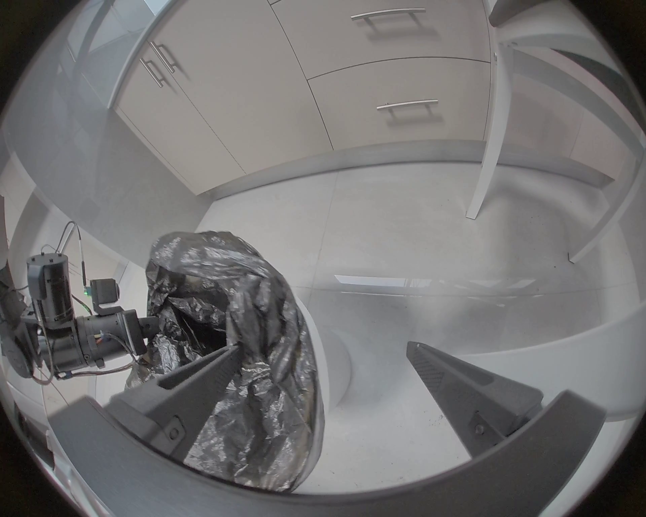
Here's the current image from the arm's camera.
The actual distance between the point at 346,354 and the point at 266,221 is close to 510 millimeters.
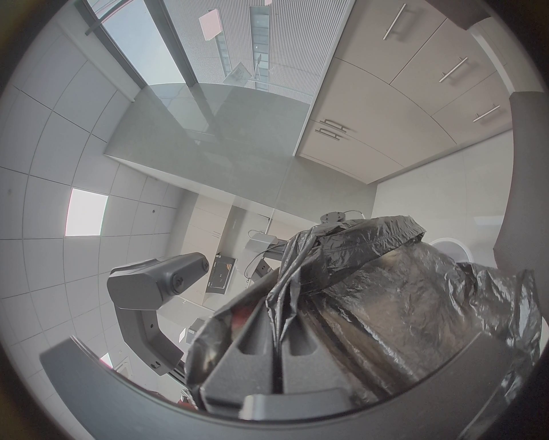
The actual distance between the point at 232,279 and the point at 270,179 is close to 2675 millimeters.
